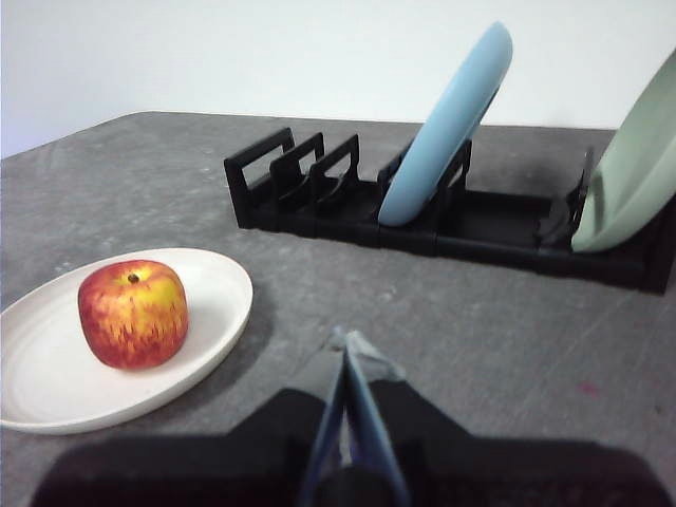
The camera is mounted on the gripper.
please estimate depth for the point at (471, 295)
Approximately 0.385m

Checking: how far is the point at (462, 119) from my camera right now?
Approximately 0.355m

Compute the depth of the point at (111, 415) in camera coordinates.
Approximately 0.277m

